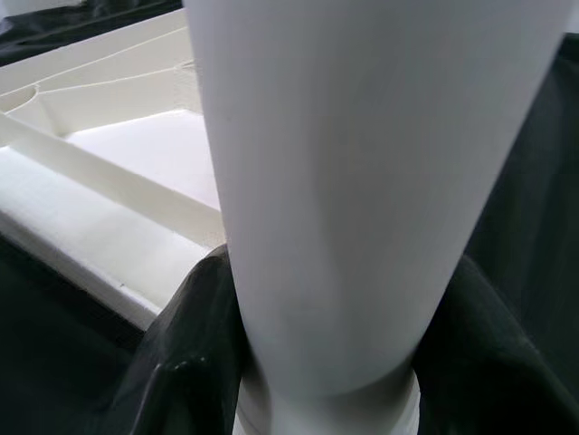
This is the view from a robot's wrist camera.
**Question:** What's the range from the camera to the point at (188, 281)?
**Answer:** 65 mm.

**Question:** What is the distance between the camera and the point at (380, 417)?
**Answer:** 67 mm.

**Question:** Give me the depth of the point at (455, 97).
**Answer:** 46 mm.

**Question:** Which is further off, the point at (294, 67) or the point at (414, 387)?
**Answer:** The point at (414, 387).

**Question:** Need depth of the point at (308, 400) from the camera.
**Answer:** 64 mm.

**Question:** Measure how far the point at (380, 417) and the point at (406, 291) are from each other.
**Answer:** 30 mm.

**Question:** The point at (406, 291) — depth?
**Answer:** 52 mm.

